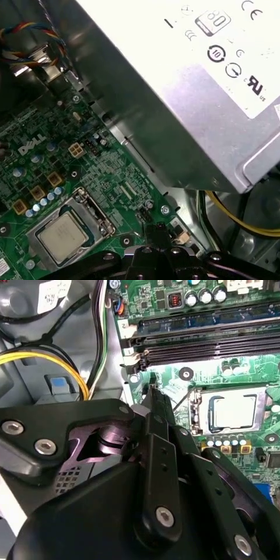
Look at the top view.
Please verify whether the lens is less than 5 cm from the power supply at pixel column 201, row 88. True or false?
false

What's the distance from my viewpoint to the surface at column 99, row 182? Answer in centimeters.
roughly 20.9 cm

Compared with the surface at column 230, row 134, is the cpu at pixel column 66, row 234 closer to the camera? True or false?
false

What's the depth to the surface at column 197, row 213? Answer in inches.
roughly 8.5 in

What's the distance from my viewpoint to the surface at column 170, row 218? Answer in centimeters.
roughly 20.6 cm

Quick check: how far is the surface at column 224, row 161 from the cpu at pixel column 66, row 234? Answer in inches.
roughly 6.6 in

